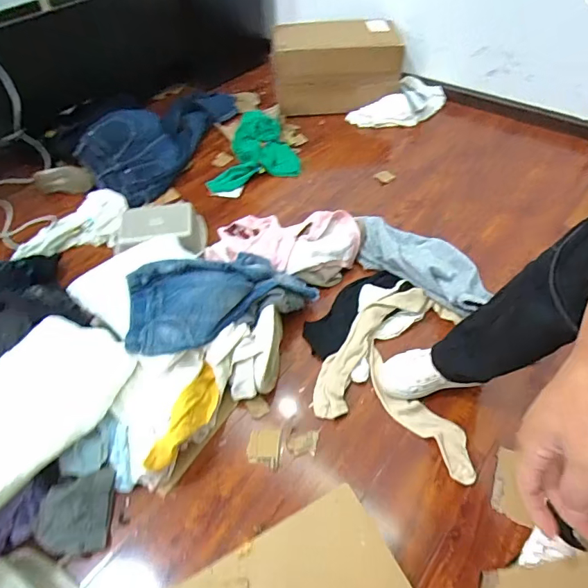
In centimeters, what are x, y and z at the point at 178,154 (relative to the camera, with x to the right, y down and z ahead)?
(-42.9, -51.9, 162.1)

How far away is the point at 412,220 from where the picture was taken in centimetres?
135.1

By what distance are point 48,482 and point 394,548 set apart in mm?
625

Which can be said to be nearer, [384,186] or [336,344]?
[336,344]

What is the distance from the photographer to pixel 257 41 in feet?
8.479

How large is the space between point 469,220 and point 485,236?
0.271ft

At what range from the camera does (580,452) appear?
0.278 m

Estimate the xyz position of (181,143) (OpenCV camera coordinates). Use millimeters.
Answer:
(-427, -568, 1651)

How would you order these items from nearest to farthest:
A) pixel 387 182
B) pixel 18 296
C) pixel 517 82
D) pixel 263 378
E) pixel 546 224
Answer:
1. pixel 263 378
2. pixel 18 296
3. pixel 546 224
4. pixel 387 182
5. pixel 517 82

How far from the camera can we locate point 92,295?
1105 millimetres

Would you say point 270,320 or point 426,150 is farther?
point 426,150

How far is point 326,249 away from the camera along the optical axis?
1.170m

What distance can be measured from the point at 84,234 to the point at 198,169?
1.514ft

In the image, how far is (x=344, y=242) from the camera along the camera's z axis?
1192 mm

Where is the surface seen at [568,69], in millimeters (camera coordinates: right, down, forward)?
(985, -803, 1562)

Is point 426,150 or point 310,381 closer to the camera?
point 310,381

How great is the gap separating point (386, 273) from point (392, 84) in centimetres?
104.1

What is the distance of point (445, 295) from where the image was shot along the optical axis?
3.498 ft

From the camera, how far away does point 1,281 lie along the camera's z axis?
1097mm

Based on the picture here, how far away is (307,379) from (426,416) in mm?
268

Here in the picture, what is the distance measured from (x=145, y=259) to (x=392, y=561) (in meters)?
0.888

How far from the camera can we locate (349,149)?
5.438 ft

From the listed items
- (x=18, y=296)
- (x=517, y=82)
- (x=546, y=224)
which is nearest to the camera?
(x=18, y=296)
